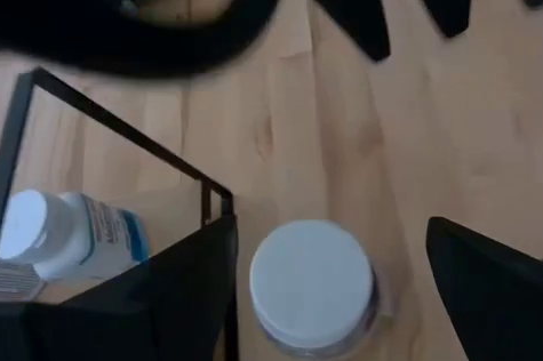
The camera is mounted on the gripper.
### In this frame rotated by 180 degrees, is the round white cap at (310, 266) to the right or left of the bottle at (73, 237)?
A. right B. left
B.

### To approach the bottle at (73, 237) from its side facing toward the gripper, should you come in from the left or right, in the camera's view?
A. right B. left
A.

